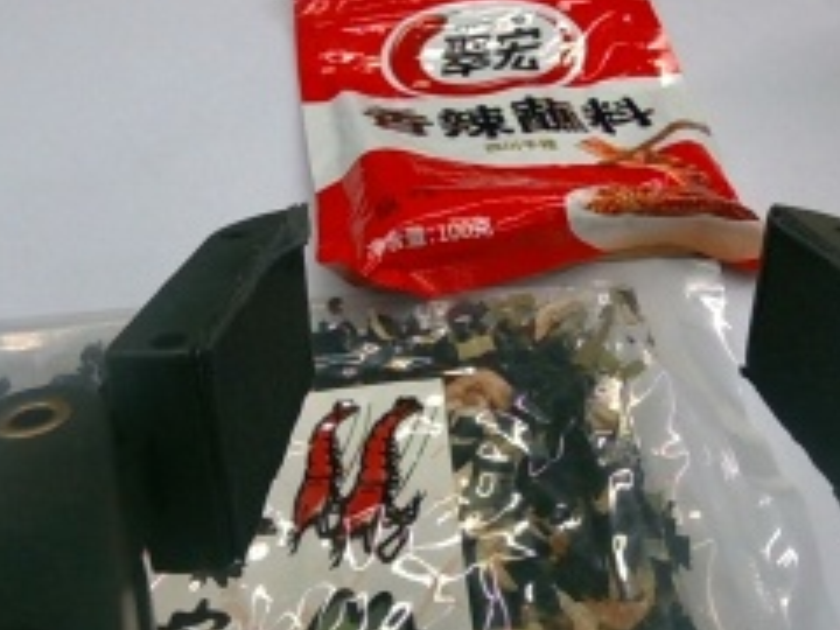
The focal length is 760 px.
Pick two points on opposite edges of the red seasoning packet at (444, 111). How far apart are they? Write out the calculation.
True size ≈ 15.1 cm
Endpoints: (304, 124), (684, 89)
Apparent size = √((684 − 304)² + (124 − 89)²) = 382 px
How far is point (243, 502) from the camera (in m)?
0.083
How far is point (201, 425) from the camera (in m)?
0.076
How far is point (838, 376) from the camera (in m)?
0.090
